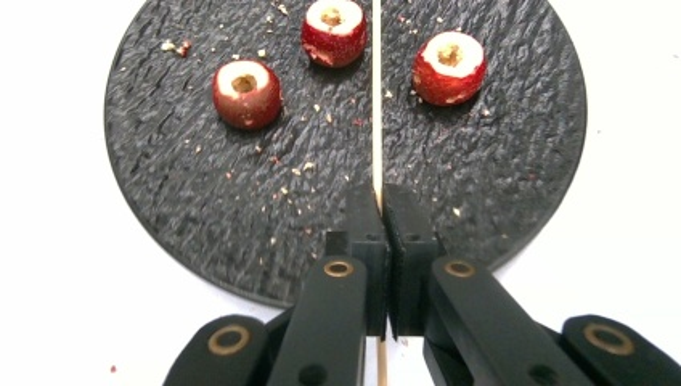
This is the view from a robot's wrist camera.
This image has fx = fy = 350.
> To put the red-skinned fruit chunk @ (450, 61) at the image centre by sliding the object itself, should it move left or right?
Left.
> Suppose the red-skinned fruit chunk moved straight down the image without any sideways drift. Would it end up in the left half of the frame?
No.
